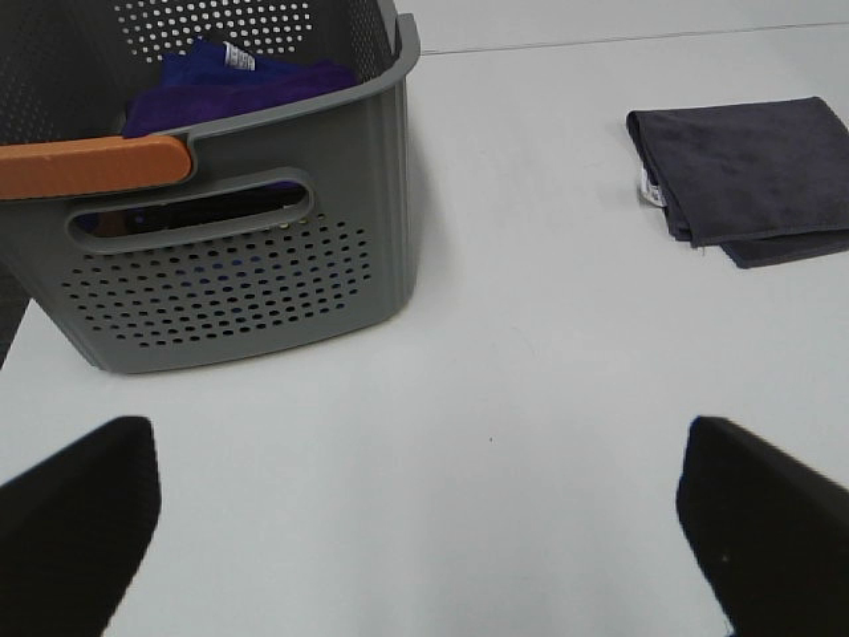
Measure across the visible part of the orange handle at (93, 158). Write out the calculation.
Real size ≈ 2.3 cm
Opposite edges: (92, 138), (97, 193)
Apparent size = sqrt((97 - 92)^2 + (193 - 138)^2) = 55 px
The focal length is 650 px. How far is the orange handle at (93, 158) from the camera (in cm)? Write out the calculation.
Depth = focal length * real size / apparent size = 650 * 2.3 / 55 = 27.2 cm
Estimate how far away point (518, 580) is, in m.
0.325
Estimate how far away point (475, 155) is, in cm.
53.4
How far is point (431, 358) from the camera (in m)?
0.409
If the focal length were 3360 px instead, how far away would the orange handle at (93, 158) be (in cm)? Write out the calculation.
Depth = focal length * real size / apparent size = 3360 * 2.3 / 55 = 140.5 cm
